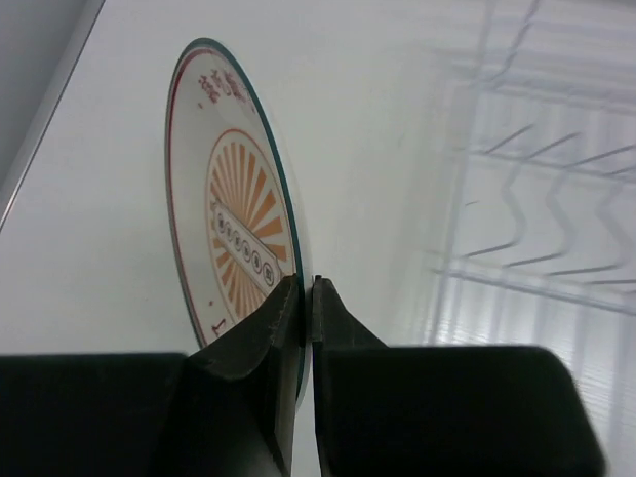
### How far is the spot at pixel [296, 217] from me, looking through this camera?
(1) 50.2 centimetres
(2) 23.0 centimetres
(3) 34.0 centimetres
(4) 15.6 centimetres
(4)

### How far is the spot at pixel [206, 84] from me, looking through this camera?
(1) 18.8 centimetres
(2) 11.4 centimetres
(1)

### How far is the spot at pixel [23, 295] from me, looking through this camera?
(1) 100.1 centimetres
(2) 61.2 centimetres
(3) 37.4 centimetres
(3)

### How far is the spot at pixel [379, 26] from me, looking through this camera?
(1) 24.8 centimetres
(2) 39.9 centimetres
(2)

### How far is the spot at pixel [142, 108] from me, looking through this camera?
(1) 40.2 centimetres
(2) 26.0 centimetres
(1)

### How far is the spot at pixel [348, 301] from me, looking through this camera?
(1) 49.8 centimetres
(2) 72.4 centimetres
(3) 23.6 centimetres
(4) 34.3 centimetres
(4)

